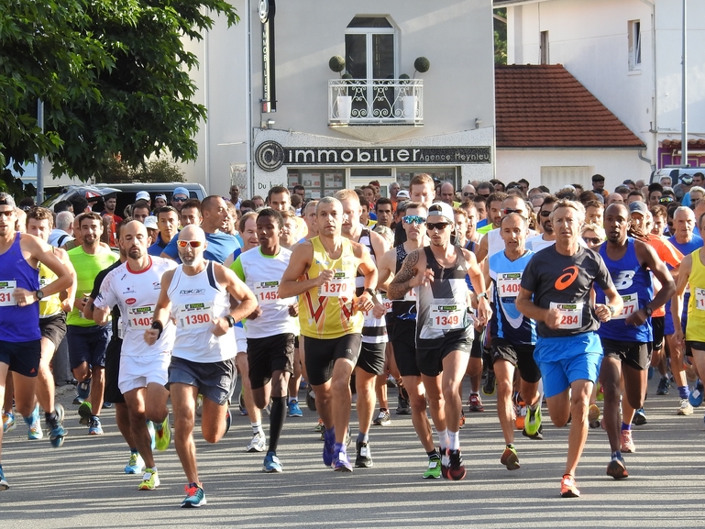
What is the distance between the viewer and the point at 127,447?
67.8 feet

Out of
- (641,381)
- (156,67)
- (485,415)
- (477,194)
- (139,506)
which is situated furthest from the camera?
(156,67)

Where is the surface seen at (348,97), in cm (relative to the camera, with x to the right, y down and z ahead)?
(-10, -450, 6499)

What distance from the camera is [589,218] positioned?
2230 cm

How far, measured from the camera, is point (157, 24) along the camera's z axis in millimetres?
54532

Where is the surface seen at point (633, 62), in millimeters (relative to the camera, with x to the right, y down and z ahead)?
(8472, -6091, 72953)

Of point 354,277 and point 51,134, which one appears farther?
point 51,134

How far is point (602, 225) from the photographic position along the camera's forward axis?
21.4 m

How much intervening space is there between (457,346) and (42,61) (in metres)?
19.5

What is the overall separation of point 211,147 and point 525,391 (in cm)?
5186

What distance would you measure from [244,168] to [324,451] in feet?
158

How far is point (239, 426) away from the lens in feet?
74.8

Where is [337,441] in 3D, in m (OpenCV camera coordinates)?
(-0.11, 1.33, 18.17)

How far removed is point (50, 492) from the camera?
17.1 meters

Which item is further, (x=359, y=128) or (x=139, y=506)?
(x=359, y=128)

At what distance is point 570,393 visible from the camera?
16647 mm

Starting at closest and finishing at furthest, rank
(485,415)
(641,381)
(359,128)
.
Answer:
(641,381) < (485,415) < (359,128)

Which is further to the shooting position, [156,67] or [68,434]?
[156,67]

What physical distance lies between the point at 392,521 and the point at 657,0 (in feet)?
189

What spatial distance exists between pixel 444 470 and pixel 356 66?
4993 centimetres

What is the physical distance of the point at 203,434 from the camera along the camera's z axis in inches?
676

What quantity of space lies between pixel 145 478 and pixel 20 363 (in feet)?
4.43
